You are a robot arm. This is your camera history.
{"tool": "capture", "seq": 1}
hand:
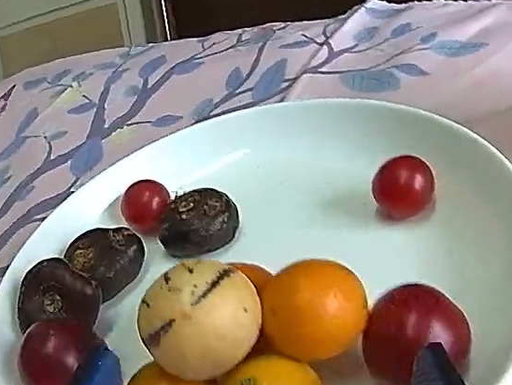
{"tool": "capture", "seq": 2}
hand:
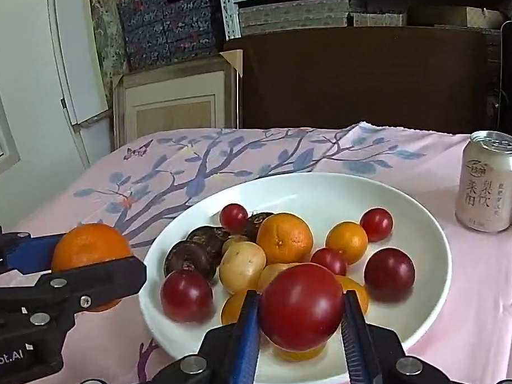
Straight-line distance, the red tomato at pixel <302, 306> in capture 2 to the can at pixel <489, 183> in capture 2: 25.1 centimeters.
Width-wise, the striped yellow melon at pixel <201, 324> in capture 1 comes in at 4.0 centimeters.
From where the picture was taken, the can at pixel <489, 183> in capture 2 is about 28.3 centimeters away.
